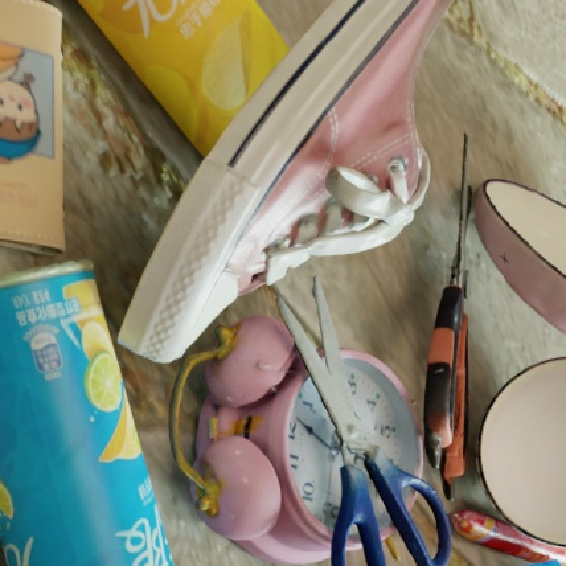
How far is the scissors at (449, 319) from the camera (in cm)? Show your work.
Edges: (462, 136), (458, 478)
Physical size parallel to the image plane ≈ 19.8 cm
Size in pixels = √((462 - 458)² + (478 - 136)²) = 342 px
Focal length ≈ 1210 px
Distance from the camera = focal length · physical size / size in pixels = 1210 · 19.8 / 342 = 70.1 cm
